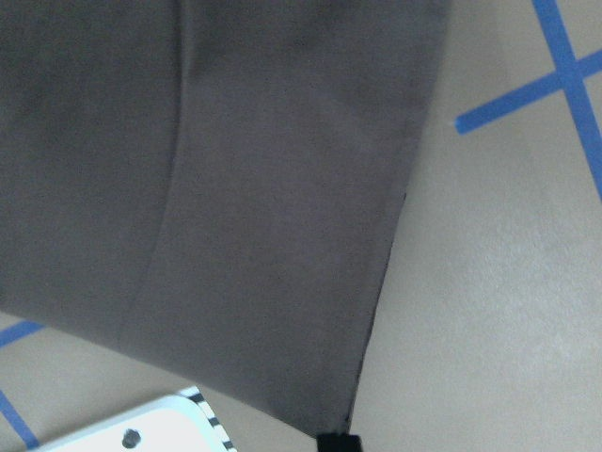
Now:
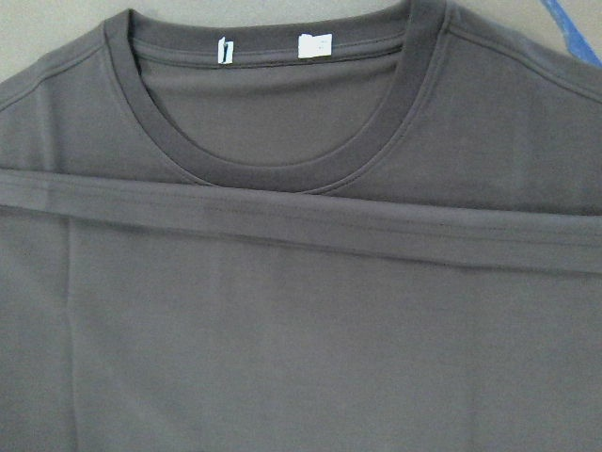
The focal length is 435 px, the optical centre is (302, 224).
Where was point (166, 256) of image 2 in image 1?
out of view
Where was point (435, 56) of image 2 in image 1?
out of view
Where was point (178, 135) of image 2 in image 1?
out of view
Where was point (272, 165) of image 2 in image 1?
out of view
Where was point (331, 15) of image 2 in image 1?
out of view
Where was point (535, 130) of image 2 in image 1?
out of view
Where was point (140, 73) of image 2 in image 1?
out of view
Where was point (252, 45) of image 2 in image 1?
out of view
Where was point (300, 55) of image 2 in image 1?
out of view
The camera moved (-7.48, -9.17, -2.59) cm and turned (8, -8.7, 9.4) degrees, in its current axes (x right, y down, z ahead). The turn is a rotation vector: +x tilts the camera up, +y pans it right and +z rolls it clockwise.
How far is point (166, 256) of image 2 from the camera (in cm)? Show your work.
In image 1: out of view, so can't triangulate
Depth by eye ≈ 28.8 cm
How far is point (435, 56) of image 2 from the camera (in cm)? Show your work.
In image 1: out of view, so can't triangulate
Depth by eye ≈ 24.2 cm
